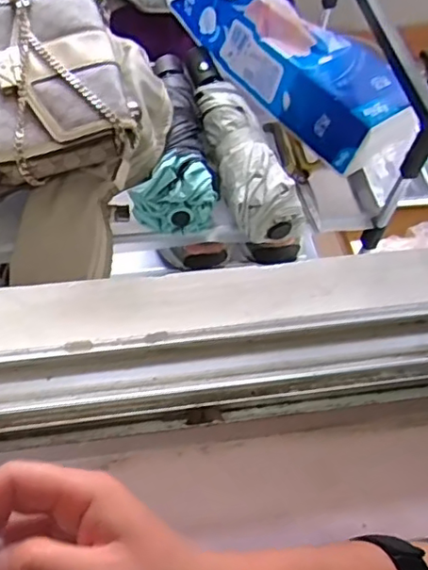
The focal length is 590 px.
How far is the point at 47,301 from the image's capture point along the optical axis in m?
0.521

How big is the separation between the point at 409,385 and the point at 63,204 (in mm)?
366

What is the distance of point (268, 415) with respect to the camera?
44.6 centimetres

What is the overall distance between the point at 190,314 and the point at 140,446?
0.449ft

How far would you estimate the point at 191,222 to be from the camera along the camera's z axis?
62.3 centimetres

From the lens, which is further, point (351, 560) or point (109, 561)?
point (351, 560)

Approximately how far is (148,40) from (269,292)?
47.28 inches

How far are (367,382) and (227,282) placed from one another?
0.535 feet

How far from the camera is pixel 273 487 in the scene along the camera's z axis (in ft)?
1.452

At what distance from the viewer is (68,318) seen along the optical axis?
1.681ft

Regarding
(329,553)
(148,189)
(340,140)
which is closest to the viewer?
(329,553)

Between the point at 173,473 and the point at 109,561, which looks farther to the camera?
the point at 173,473

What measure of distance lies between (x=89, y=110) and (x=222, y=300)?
0.216m

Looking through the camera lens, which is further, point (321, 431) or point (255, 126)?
point (255, 126)

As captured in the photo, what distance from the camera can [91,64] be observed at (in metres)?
0.614

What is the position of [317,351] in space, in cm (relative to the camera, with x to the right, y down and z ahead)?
(8.3, 5.6, 48.5)

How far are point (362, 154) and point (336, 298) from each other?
0.205m

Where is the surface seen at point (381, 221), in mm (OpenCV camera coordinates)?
(172, -62, 655)

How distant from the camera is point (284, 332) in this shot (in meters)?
0.492

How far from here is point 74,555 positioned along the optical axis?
0.228 m

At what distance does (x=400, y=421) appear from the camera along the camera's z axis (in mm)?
496

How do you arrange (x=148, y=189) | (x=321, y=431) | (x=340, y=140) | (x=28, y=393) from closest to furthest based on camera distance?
(x=28, y=393) → (x=321, y=431) → (x=148, y=189) → (x=340, y=140)

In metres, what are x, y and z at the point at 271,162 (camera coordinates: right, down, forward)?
(0.056, -0.119, 0.628)
